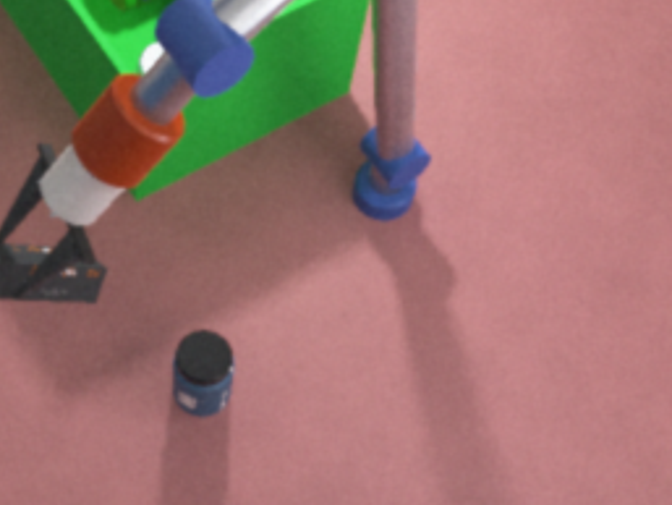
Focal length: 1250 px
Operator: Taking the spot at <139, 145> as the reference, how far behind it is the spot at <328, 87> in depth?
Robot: approx. 0.55m
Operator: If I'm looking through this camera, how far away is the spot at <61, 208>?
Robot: approx. 1.02m
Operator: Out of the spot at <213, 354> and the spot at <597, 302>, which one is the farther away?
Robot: the spot at <597, 302>
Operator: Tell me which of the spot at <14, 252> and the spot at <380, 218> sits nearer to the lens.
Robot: the spot at <14, 252>
